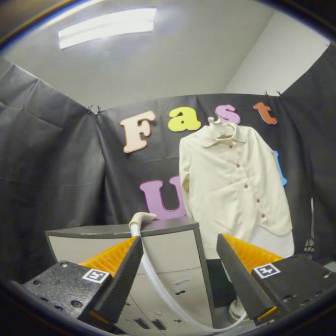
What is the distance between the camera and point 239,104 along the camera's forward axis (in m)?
1.16

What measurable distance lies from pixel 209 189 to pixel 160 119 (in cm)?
76.8

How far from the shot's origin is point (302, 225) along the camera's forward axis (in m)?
0.76

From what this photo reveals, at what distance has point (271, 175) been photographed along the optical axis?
1.785ft

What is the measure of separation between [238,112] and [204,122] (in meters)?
0.37

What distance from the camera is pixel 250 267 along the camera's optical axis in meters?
0.07

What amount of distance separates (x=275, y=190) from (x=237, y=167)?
210 mm

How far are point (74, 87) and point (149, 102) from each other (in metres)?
1.75

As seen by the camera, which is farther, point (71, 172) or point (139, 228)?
point (71, 172)

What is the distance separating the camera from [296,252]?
69.5 cm

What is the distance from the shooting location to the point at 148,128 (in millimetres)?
1059

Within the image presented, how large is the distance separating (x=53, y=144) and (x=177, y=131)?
81.6 cm

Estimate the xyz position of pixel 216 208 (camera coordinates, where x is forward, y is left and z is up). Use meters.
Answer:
(0.519, -0.174, -0.170)

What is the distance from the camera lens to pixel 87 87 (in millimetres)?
1884

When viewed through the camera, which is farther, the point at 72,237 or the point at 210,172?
the point at 210,172

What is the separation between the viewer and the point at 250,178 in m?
0.56

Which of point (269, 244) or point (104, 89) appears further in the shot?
point (104, 89)

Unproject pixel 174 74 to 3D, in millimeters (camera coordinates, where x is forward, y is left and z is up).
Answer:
(2034, -54, 1737)

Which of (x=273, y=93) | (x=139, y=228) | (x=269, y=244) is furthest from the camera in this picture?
(x=273, y=93)

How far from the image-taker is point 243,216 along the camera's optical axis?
0.50m

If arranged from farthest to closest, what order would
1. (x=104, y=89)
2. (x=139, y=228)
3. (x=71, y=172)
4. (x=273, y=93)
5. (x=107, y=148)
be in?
(x=104, y=89) > (x=273, y=93) > (x=107, y=148) > (x=71, y=172) > (x=139, y=228)

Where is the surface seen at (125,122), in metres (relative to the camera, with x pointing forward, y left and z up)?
(1.073, 0.320, 0.386)

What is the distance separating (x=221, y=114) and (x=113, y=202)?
1.08m
